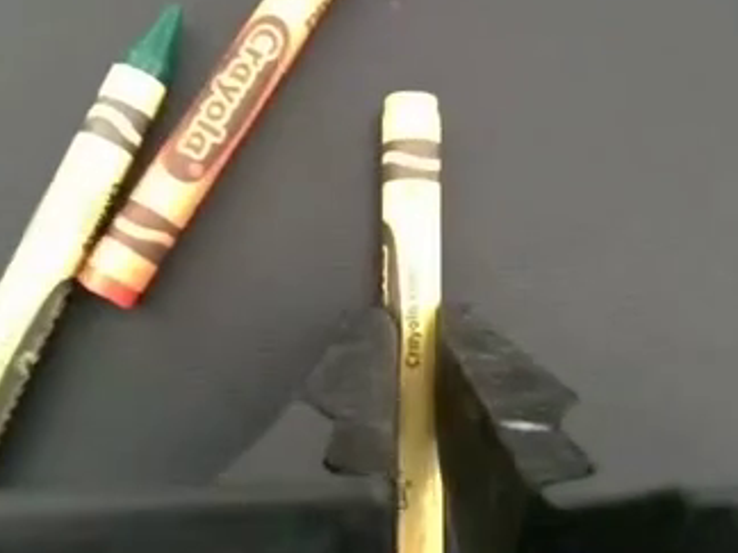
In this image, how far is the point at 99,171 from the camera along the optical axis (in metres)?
0.103

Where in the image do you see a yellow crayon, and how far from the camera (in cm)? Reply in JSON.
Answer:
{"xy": [411, 208], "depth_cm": 11.0}

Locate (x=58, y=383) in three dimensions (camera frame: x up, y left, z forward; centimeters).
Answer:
(-1.6, 4.5, 10.8)

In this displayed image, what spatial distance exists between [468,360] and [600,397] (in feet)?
0.114

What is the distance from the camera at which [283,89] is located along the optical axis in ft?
0.383

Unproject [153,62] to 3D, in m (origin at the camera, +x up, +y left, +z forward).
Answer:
(0.032, 0.032, 0.107)

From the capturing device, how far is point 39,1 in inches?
4.50

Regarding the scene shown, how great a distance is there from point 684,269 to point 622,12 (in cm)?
4.5

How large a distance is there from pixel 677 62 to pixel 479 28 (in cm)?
3.4

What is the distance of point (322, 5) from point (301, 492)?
3.51 inches

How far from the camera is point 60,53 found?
11.4cm

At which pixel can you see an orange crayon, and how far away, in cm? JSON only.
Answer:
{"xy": [249, 78], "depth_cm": 10.7}

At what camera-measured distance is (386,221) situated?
11.2 centimetres

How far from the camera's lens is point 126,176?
0.366ft

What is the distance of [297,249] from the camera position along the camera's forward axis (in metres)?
0.114

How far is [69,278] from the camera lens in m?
0.103
